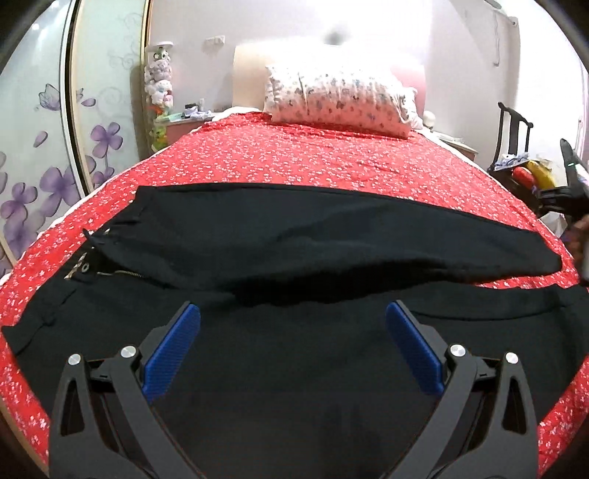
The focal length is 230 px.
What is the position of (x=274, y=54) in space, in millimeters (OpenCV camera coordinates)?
(-144, -1355, 1235)

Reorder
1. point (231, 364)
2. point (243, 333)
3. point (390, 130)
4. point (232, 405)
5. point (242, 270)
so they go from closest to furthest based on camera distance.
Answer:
1. point (232, 405)
2. point (231, 364)
3. point (243, 333)
4. point (242, 270)
5. point (390, 130)

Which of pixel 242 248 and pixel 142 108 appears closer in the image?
pixel 242 248

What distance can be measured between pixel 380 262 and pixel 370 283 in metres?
0.023

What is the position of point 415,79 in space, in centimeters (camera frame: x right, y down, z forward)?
(94.3, -125.1, 124.4)

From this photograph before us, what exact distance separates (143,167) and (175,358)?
23.75 inches

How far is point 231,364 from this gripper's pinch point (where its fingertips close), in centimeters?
7.1

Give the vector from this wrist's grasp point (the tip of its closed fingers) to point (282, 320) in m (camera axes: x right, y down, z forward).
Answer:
(-0.010, 0.033, 0.053)

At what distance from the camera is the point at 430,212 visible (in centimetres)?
34.6

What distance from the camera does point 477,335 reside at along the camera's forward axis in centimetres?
15.5

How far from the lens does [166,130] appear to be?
135.7cm

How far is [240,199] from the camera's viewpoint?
13.35 inches

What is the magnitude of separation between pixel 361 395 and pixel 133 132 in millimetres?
2179

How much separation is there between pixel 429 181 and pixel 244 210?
0.492m

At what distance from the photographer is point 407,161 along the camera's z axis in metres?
0.639

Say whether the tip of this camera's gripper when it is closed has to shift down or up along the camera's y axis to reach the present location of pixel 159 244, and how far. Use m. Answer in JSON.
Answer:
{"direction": "up", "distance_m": 0.030}

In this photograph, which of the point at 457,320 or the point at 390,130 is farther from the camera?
the point at 390,130

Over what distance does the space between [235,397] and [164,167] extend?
1.846ft

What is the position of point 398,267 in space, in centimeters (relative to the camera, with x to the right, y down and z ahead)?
(10.8, 2.8, 21.5)

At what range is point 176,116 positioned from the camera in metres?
1.392

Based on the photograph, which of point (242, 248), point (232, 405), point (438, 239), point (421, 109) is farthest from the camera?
point (421, 109)

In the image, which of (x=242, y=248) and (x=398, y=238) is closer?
(x=242, y=248)

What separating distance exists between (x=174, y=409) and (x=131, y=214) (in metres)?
0.306

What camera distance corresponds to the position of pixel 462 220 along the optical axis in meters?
0.335

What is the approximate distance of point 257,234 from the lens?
254mm

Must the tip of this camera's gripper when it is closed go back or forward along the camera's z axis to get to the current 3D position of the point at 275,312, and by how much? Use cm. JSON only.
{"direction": "forward", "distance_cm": 6.0}

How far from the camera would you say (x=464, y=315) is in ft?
0.595
